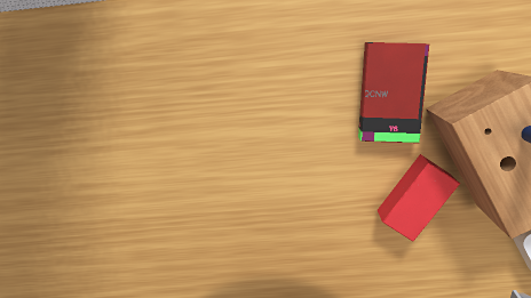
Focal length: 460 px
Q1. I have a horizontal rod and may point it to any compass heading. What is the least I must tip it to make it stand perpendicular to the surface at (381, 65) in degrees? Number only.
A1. 90

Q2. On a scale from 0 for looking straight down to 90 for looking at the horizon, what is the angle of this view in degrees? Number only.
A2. 15

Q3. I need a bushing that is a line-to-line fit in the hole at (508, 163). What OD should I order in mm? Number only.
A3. 11

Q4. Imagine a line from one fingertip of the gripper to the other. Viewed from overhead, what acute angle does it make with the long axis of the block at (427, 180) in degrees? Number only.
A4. 60

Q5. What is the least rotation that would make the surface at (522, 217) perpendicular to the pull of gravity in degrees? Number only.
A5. 0

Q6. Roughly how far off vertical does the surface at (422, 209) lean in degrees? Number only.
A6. 90

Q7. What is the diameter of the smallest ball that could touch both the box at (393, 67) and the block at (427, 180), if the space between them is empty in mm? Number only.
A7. 14

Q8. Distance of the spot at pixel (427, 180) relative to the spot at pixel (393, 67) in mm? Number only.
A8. 92

